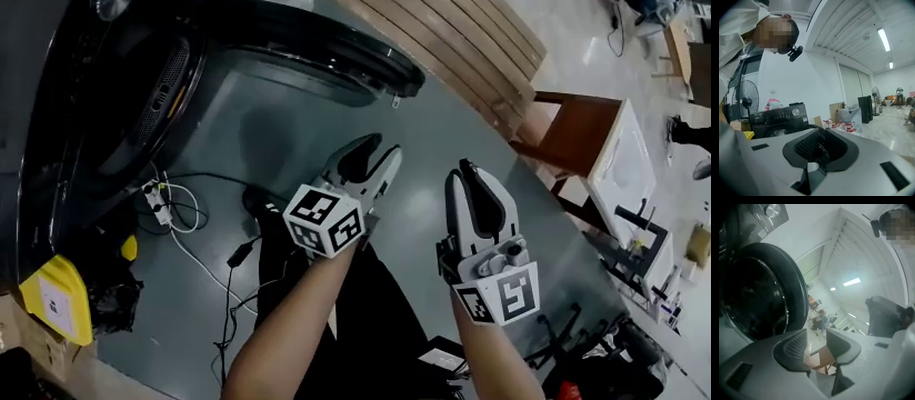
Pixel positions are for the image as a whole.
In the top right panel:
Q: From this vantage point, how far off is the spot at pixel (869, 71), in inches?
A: 134.1 inches
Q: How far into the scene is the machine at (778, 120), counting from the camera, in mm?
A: 481 millimeters
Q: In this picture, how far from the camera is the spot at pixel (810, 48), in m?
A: 1.459 meters
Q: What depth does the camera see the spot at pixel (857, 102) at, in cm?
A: 260.0 centimeters
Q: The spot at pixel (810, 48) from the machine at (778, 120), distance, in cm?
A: 194.0 centimeters
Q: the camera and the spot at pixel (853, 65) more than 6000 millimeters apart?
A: No
